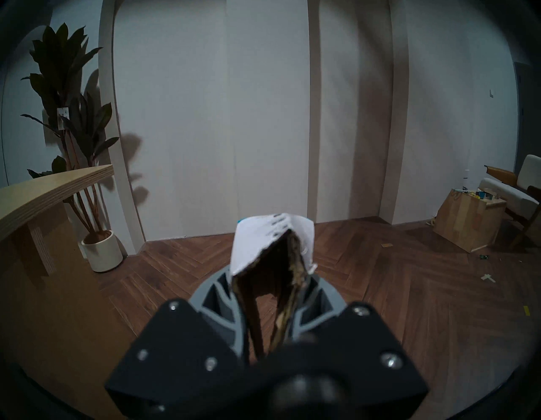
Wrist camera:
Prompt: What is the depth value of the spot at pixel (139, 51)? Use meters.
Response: 1.14 m

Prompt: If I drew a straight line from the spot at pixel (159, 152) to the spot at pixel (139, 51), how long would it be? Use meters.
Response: 0.70 m

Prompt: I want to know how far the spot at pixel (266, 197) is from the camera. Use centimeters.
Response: 145 cm

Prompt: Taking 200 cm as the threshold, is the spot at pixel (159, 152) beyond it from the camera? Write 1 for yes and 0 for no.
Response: 0

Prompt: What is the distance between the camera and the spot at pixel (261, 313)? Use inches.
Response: 36 in

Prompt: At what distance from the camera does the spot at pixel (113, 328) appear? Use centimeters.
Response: 39 cm

